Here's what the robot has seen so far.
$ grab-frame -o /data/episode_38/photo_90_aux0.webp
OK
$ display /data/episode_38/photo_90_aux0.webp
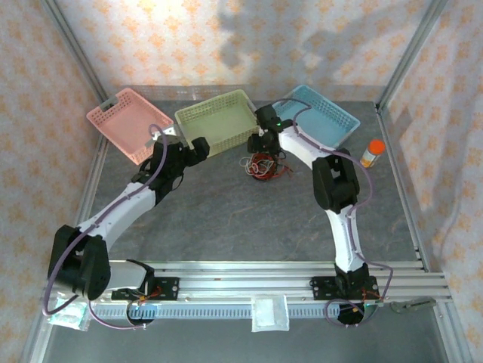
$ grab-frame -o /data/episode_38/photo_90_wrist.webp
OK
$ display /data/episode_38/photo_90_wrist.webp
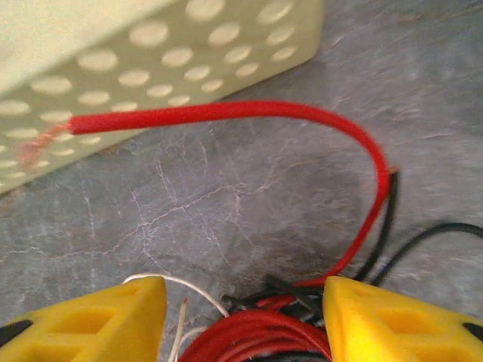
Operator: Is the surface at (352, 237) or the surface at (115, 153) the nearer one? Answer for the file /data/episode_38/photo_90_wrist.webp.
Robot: The surface at (352, 237).
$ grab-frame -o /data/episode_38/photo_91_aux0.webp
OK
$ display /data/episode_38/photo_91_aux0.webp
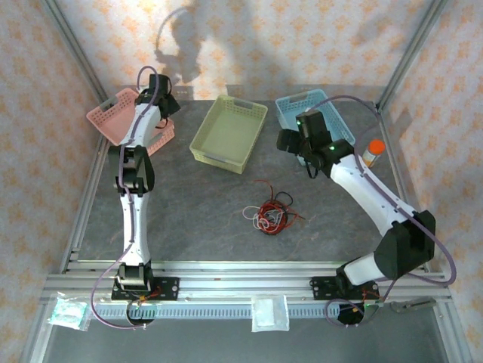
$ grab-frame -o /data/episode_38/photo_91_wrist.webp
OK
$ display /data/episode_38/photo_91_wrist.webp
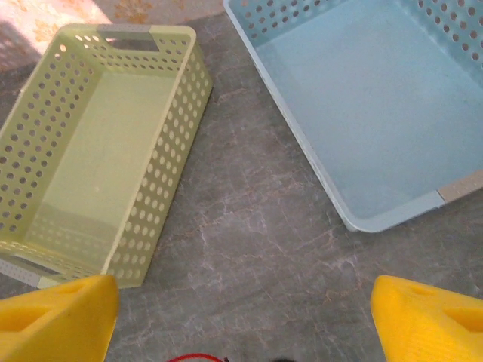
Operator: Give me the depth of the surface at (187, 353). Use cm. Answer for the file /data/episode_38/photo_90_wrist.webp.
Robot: 11.8 cm.
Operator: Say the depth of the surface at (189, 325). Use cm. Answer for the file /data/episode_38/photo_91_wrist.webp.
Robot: 30.0 cm.
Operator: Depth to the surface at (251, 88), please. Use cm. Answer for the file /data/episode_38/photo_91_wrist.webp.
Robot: 37.6 cm.
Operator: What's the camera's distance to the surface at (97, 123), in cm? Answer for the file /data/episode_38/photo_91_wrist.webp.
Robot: 41.7 cm.
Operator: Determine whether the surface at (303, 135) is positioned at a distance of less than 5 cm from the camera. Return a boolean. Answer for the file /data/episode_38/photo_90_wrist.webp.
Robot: False
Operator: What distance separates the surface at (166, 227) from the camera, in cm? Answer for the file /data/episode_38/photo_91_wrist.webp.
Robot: 34.2 cm.
